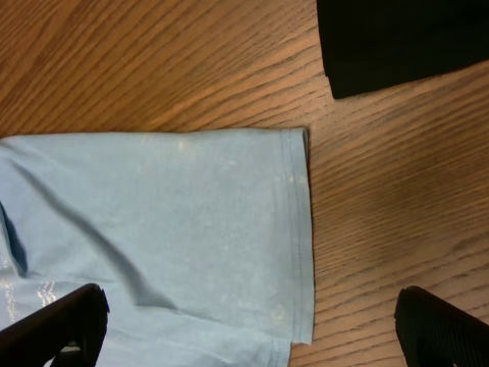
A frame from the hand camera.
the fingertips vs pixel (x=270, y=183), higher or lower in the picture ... lower
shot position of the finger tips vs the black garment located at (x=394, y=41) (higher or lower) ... lower
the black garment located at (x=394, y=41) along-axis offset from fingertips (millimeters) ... 141
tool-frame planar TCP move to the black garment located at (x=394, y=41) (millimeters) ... right by 85, then up by 66
